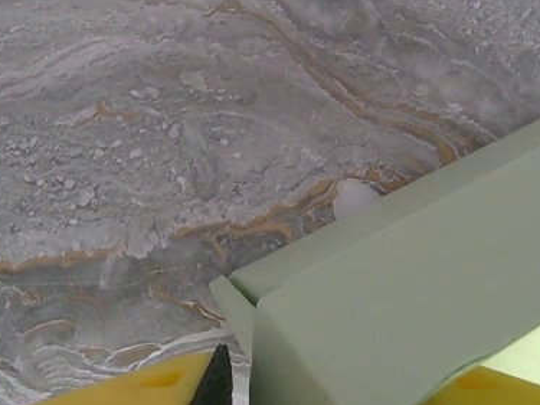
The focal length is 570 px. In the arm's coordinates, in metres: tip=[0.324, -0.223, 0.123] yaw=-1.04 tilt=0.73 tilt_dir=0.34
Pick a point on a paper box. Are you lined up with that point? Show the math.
Paper box: at (379, 307)
Where the gripper would land, going straight down: (316, 383)
Error right in the picture ≈ 0.006 m
Error up in the picture ≈ 0.012 m
Picture right, in the arm's axes = (cos(yaw), sin(yaw)) = (cos(-1.04), sin(-1.04)) = (0.506, -0.862)
Picture up, in the arm's axes = (-sin(yaw), cos(yaw)) = (0.862, 0.506)
Move = error right · picture right + error up · picture up = 0.006 · (0.506, -0.862) + 0.012 · (0.862, 0.506) = (0.013, 0.001) m
Goal = tip + move = (0.324, -0.223) + (0.013, 0.001) = (0.337, -0.222) m
Length of the move = √(0.013² + 0.001²) = 0.013 m
Lined up (within 0.02 m)? 0.013 < 0.02, so yes
